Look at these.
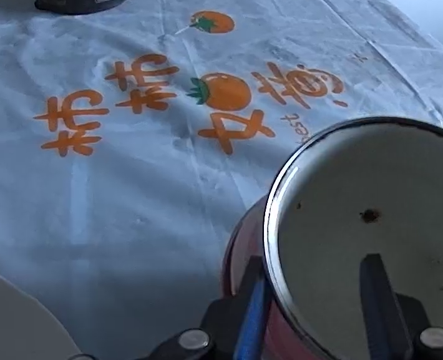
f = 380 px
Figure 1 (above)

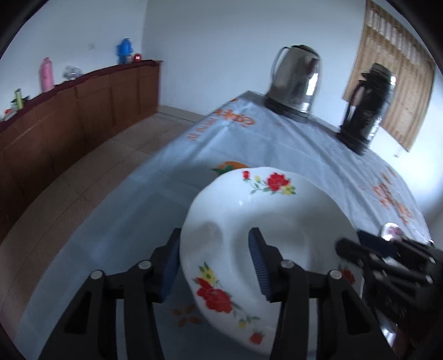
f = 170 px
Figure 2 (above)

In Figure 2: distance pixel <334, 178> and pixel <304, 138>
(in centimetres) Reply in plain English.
Roughly 13.8 cm in a straight line.
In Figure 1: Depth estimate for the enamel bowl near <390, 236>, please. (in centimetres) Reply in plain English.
The depth is 16.1 cm.
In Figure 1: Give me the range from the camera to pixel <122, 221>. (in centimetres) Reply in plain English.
Estimated at 22.5 cm.
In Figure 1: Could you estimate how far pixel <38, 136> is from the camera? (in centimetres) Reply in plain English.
It's 26.6 cm away.
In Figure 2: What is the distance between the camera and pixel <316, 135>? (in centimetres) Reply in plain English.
Depth: 39.7 cm.
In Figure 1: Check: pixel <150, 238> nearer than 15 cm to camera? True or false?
false
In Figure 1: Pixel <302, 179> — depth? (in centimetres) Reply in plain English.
I'd say 15.0 cm.
